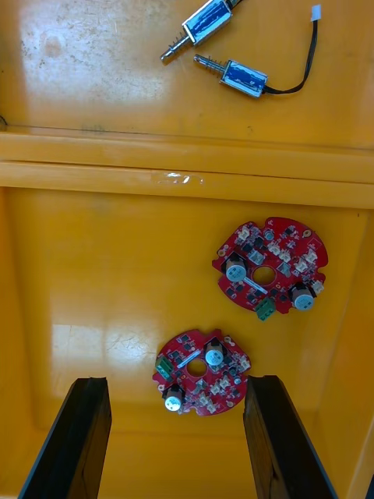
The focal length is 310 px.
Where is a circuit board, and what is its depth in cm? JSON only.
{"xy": [224, 387], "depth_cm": 29.2}
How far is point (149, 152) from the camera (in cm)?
17.7
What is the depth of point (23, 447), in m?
0.31
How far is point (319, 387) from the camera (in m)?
0.31
